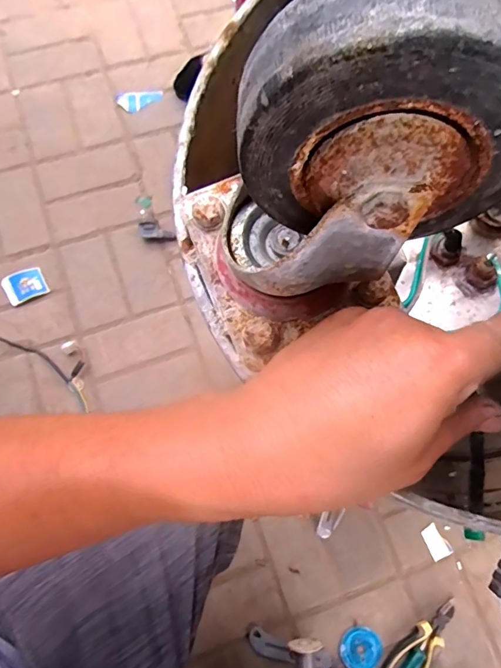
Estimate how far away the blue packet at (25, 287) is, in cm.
87.3
